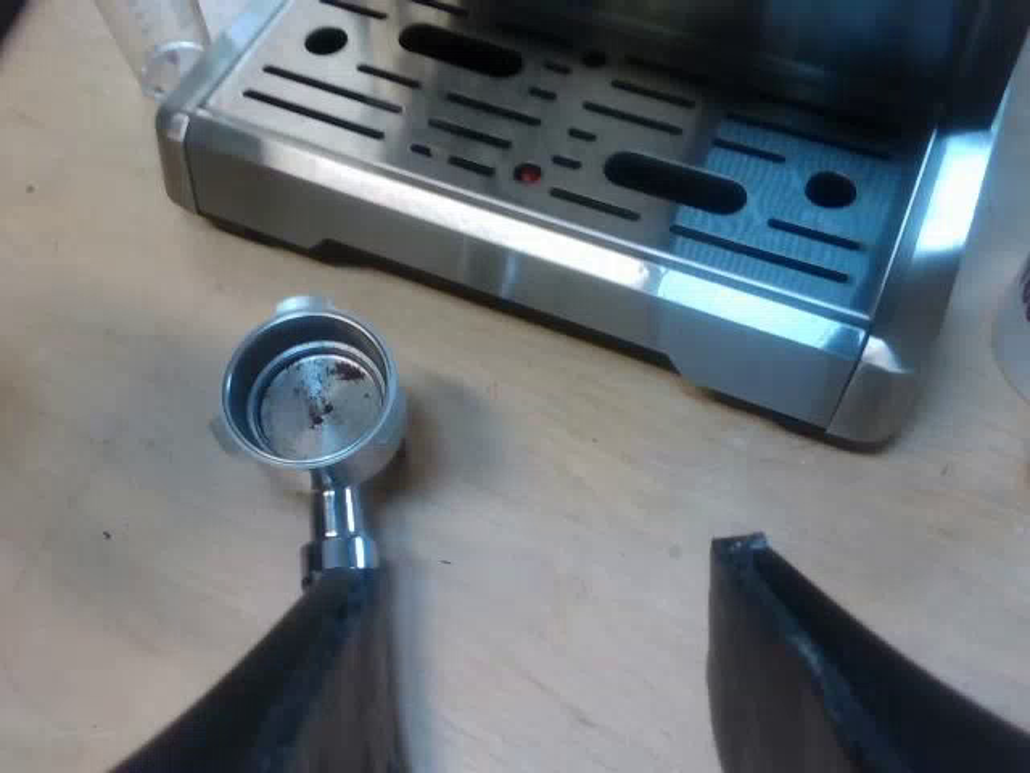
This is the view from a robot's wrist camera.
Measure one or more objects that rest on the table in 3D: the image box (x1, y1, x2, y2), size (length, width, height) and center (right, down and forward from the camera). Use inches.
1. metal portafilter: [222, 296, 406, 588]; [3.3, 2.2, 2.7]; [-2.5, 1.0, 13.8] in

